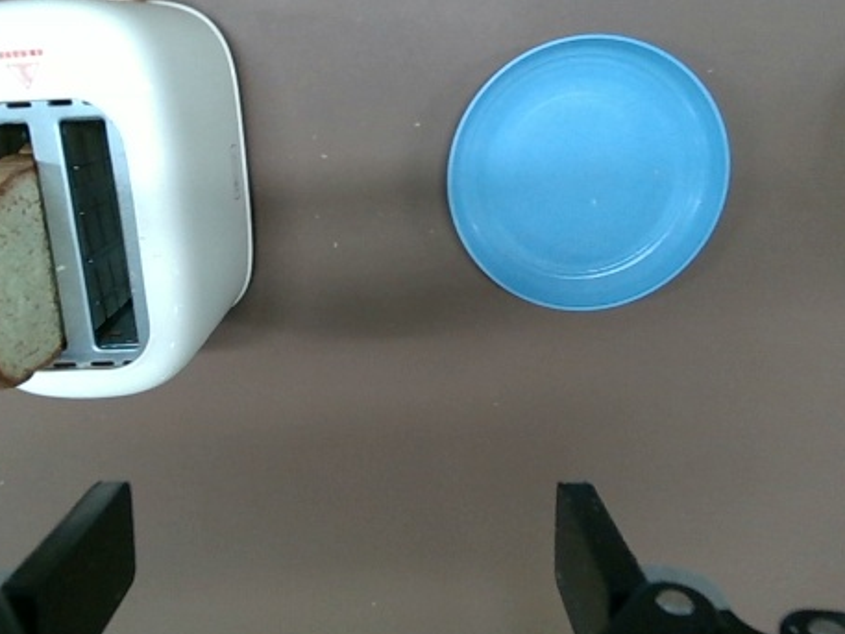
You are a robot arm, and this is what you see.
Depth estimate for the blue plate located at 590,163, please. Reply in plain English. The blue plate located at 590,163 sits about 52 cm away.
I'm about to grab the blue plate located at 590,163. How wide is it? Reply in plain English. It's about 20 cm across.
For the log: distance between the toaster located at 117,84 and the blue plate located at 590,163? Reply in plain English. Around 33 cm.
